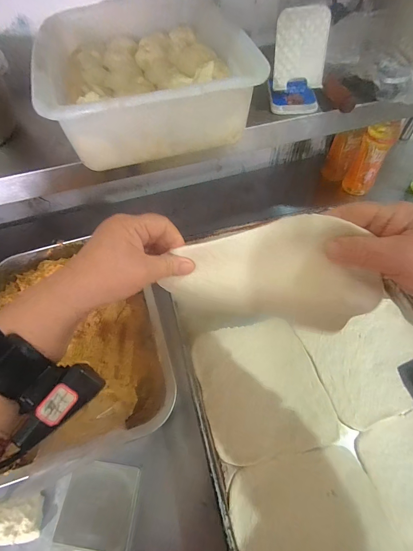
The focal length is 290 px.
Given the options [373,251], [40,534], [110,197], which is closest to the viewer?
[373,251]

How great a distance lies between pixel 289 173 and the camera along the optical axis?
2.662 ft

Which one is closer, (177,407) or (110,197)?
(177,407)

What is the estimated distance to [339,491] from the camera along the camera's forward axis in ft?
1.25

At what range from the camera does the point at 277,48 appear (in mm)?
413

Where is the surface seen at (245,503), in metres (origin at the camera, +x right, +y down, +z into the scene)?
(0.050, 0.294, 0.373)

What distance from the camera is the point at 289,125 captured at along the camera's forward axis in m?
0.46

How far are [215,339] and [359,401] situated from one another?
0.23m

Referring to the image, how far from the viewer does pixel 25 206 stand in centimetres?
74.6

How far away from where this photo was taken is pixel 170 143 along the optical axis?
0.35 m

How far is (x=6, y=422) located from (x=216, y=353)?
0.30 m

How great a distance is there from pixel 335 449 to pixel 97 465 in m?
0.35

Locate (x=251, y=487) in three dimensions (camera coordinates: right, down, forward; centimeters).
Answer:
(5.9, 28.0, 38.2)

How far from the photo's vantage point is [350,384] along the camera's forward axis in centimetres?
44.7

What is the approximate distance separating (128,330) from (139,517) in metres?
0.27

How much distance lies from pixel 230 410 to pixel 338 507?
176 mm

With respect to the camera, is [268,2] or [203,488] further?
[268,2]

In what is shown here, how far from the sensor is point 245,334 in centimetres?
49.2

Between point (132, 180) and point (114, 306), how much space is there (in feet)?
1.46

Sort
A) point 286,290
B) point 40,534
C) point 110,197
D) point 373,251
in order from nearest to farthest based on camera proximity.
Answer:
point 373,251 < point 286,290 < point 40,534 < point 110,197

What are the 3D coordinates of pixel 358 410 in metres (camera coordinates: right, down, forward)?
(0.223, 0.198, 0.427)

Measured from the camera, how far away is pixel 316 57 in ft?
1.36

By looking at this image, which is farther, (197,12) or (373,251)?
(197,12)
